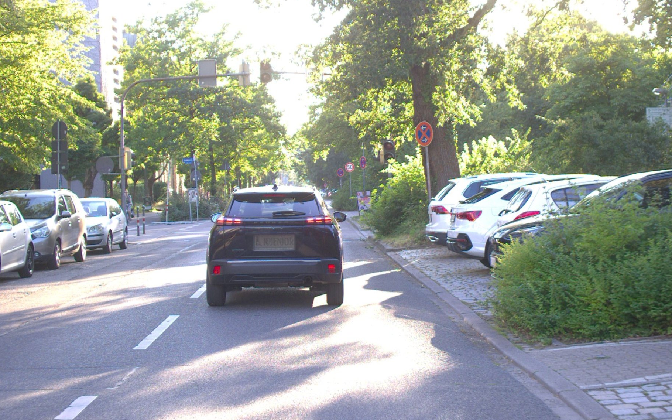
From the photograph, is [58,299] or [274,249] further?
[58,299]

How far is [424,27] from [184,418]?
22428mm

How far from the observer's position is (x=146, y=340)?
41.6ft

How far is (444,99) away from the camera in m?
26.1

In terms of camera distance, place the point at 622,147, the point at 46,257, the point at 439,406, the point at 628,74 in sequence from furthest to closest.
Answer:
the point at 628,74 → the point at 622,147 → the point at 46,257 → the point at 439,406

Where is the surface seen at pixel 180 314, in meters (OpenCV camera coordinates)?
(-1.89, 1.26, 15.36)

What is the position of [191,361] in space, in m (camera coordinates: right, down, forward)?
(-1.27, 1.32, 11.10)

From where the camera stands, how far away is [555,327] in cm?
1286

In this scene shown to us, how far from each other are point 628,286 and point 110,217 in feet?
73.9

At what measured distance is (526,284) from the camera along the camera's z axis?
1356 centimetres

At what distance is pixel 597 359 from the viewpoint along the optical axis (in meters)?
11.0

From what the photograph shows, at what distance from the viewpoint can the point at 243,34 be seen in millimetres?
72608

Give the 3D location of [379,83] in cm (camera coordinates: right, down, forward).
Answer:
(94, -270, 2721)

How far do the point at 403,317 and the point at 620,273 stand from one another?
3.05 m

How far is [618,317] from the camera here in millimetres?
12516

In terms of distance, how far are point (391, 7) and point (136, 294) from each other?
11.7 metres

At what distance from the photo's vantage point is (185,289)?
19.0 meters

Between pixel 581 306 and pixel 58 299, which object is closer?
pixel 581 306

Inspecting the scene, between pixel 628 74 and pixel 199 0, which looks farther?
pixel 199 0

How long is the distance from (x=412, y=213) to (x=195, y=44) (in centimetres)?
3940

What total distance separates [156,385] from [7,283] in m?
12.0

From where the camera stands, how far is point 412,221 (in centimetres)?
3537

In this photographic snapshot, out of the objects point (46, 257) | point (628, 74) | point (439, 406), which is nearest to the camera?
point (439, 406)
